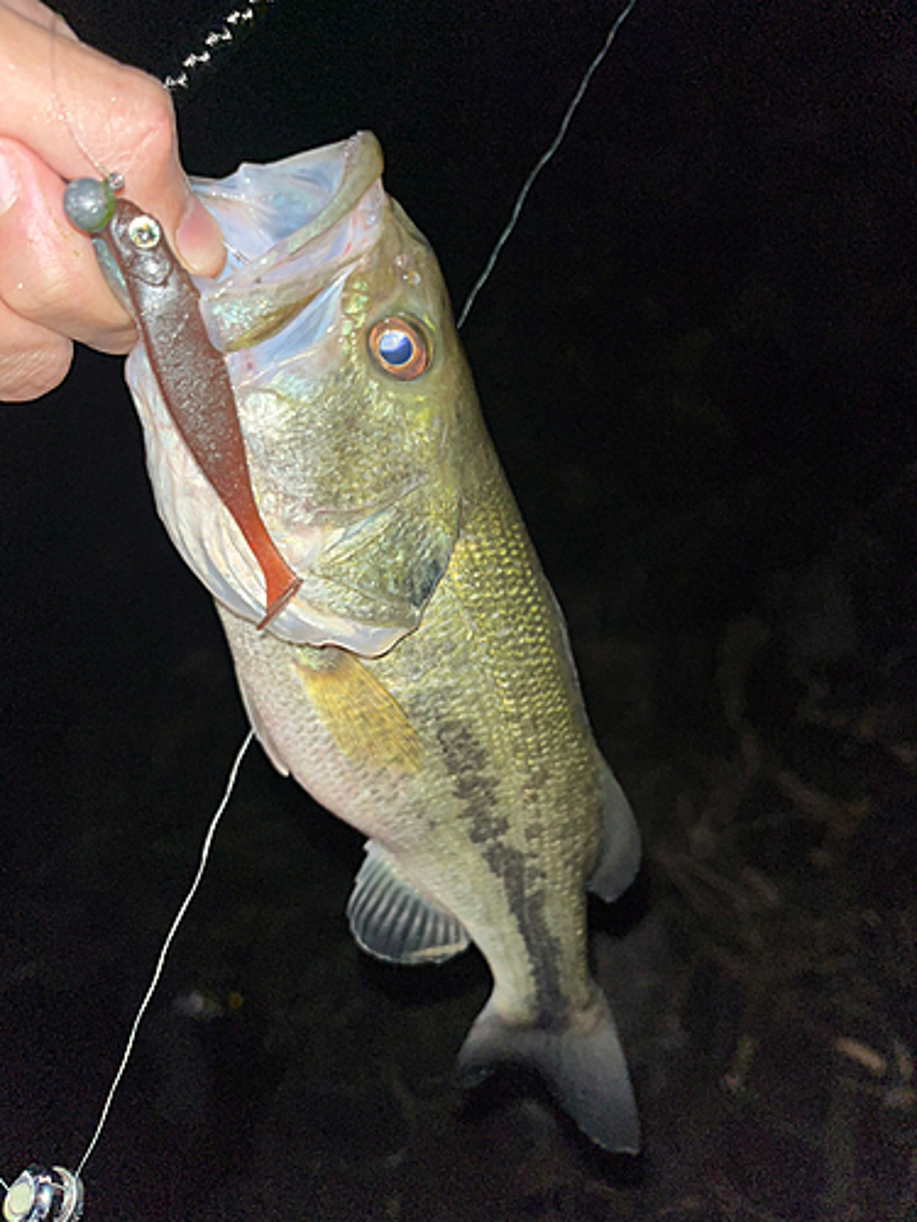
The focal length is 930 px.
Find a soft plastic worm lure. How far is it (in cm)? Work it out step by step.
Position in the image: (182, 362)
Opposite edges: (99, 182), (284, 602)
Size in pixels = √((284 − 99)² + (602 − 182)²) = 459 px
Physical size ≈ 8.5 cm
Distance from the camera = focal length × physical size / size in pixels = 930 × 8.5 / 459 = 17.2 cm
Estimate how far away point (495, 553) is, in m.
0.234
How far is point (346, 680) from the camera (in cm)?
23.5
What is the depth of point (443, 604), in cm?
23.1
